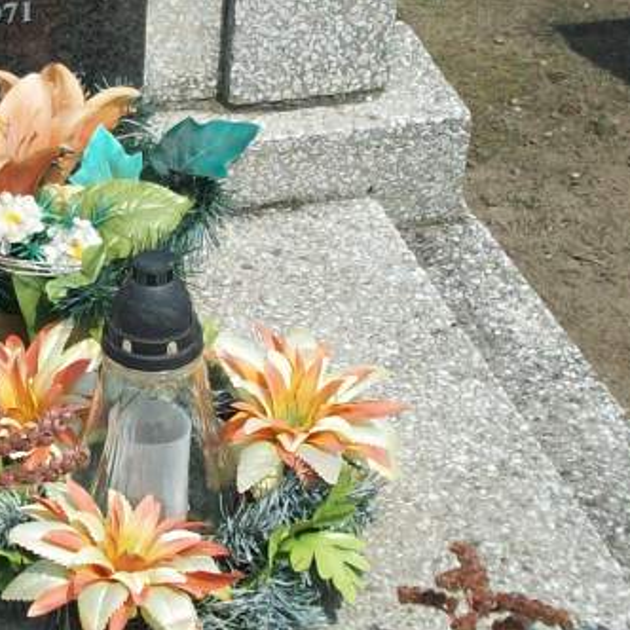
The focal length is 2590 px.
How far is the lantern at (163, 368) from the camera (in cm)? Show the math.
Opposite edges: (166, 251), (154, 504)
Real span ≈ 20.5 cm
Span in pixels = √((166 − 154)² + (504 − 251)²) = 253 px
Distance = focal length × real span / span in pixels = 2590 × 20.5 / 253 = 209.9 cm
